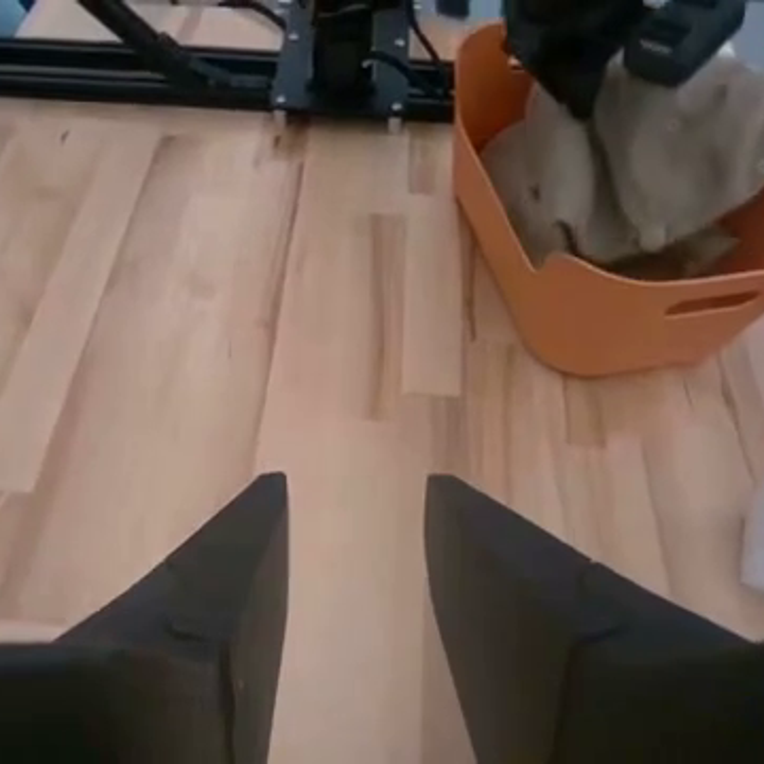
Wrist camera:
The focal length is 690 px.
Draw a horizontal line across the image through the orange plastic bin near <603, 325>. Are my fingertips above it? no
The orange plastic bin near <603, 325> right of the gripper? yes
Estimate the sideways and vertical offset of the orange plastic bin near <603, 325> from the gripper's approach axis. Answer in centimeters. right by 18.4 centimeters, down by 6.0 centimeters
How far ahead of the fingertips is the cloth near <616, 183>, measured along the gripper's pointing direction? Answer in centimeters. 37.7 centimeters
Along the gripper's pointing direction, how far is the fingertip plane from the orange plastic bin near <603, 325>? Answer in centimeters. 32.5 centimeters
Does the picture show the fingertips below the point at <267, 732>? no
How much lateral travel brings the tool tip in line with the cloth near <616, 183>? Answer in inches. right by 7.9 inches
